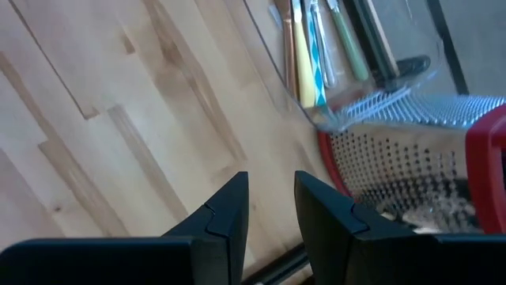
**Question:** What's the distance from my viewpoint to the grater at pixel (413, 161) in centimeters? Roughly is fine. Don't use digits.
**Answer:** Twenty-two centimetres

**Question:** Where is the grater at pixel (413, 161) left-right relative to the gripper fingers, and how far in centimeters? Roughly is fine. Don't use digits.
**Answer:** Right by thirteen centimetres

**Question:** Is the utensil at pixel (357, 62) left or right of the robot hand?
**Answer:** Right

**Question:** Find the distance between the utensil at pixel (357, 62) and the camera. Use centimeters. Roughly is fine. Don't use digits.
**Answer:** Thirty-five centimetres

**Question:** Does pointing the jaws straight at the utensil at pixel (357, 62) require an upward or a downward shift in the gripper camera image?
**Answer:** Up

